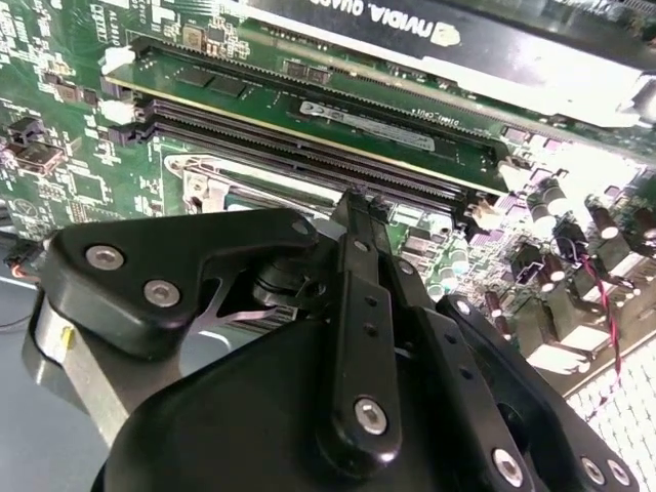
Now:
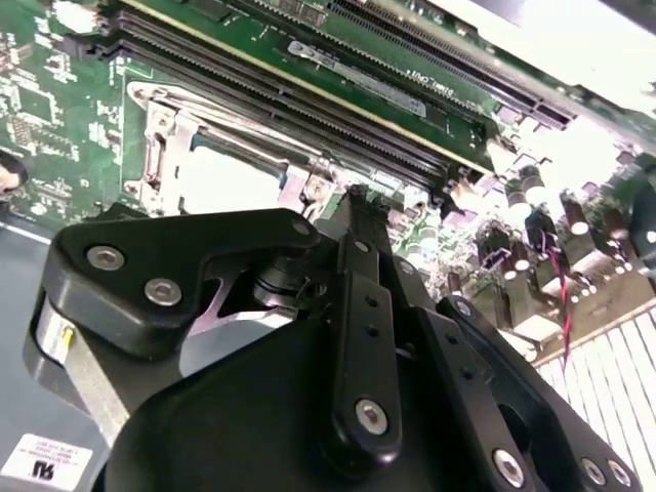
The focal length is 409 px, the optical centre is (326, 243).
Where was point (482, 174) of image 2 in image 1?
[497, 196]
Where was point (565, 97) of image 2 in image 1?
[549, 127]
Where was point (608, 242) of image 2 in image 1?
[643, 242]
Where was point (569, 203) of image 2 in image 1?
[595, 208]
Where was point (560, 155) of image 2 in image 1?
[574, 165]
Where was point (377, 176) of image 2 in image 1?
[400, 209]
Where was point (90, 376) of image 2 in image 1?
on the gripper
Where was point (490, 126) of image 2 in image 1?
[500, 148]
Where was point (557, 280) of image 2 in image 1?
[596, 286]
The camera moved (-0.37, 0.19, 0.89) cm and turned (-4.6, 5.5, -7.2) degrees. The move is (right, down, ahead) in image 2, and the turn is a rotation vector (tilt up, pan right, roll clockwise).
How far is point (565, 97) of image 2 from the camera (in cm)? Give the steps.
Same point in image 1: (549, 127)
Lens distortion: small
With the camera's turn undone = (549, 127) rotated by (4.6, -5.5, 7.2) degrees = (519, 123)
Shift in x = 519 - 565 = -46 px
Pixels from centre = 519 - 326 = 193 px
Depth = (focal length * move right - pixels from centre * move ahead) / shift = (409 * (-0.37) - 193 * 0.89) / (-46) = (-151.33 - 171.77) / (-46) = -323.1 / (-46) = 7.0 cm
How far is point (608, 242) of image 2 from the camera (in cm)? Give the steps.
Same point in image 1: (643, 242)
Lens distortion: small
With the camera's turn undone = (643, 242) rotated by (4.6, -5.5, 7.2) degrees = (584, 245)
Shift in x = 584 - 608 = -24 px
Pixels from centre = 584 - 326 = 258 px
Depth = (focal length * move right - pixels from centre * move ahead) / shift = (409 * (-0.37) - 258 * 0.89) / (-24) = (-151.33 - 229.62) / (-24) = -380.95 / (-24) = 15.9 cm
